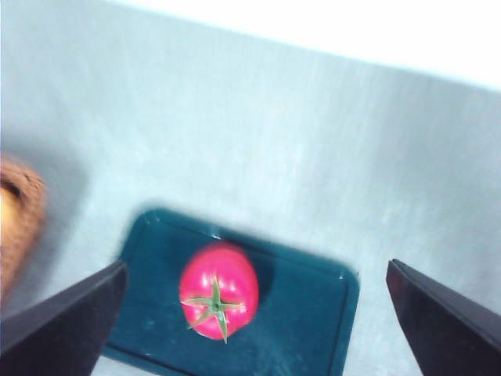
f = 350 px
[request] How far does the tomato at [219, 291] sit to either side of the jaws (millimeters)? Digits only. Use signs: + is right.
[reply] -35
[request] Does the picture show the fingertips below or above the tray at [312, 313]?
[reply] above
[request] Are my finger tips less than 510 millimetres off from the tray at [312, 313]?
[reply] yes
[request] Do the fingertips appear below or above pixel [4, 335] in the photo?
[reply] above
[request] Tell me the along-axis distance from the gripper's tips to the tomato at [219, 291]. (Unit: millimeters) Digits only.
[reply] 163
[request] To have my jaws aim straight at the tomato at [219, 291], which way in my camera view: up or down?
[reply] down
